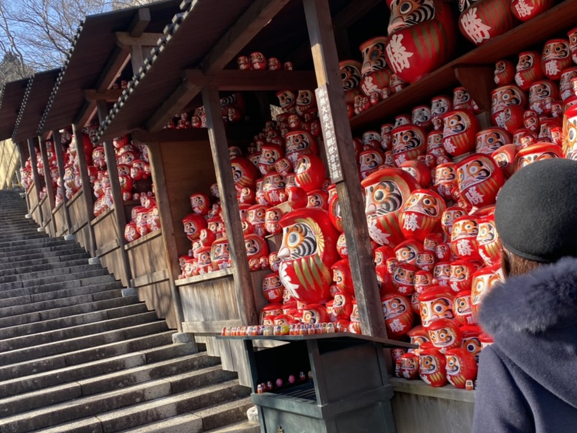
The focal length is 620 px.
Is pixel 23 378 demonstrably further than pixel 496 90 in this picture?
Yes

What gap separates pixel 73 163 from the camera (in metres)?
14.4

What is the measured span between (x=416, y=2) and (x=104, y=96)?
7.10 m

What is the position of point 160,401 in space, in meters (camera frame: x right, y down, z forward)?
(-1.53, 2.22, 7.45)

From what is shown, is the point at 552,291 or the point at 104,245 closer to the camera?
the point at 552,291

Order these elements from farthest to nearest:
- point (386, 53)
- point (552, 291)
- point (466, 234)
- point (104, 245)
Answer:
point (104, 245), point (386, 53), point (466, 234), point (552, 291)

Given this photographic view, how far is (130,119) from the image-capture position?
313 inches

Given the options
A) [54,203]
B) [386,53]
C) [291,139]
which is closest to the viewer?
[386,53]

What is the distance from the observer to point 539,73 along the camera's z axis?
15.8 ft

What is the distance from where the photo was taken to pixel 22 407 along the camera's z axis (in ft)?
24.1

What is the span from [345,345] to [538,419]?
3.03 metres

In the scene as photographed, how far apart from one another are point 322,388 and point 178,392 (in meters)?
4.22

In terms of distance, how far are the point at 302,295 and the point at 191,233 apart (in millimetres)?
3116

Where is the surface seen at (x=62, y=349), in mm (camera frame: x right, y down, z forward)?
(-3200, 1889, 8929)

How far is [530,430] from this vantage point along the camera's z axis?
4.16 ft

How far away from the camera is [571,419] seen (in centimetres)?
125

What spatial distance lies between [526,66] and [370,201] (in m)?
1.62

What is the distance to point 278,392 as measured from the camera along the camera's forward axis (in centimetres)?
479

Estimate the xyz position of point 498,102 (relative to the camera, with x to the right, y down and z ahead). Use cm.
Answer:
(170, -92, 497)

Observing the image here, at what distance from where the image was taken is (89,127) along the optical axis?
42.9 feet

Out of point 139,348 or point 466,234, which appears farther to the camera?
point 139,348

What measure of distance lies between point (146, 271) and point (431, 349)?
6750 mm

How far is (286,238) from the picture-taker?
19.2 ft
